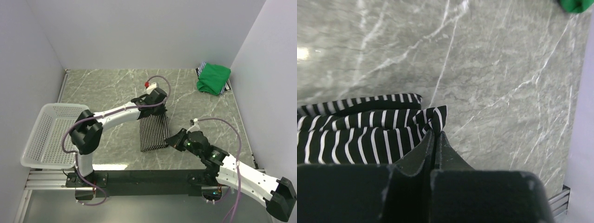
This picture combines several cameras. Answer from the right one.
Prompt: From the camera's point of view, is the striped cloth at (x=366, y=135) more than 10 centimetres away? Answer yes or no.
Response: yes

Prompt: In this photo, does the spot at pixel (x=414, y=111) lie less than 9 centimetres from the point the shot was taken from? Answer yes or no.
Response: no

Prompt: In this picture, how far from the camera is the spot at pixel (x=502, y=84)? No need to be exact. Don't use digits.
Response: thirty-three centimetres

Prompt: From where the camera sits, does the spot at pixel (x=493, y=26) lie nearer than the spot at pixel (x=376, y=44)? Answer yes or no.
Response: no

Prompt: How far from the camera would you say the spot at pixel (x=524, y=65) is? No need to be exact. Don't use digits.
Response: thirty-five centimetres

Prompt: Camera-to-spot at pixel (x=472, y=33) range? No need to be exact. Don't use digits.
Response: twenty-eight centimetres

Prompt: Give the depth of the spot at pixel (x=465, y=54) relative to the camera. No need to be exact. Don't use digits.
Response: twenty-eight centimetres

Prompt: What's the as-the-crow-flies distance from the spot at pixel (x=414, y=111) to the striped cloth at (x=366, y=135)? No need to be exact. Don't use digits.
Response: six centimetres

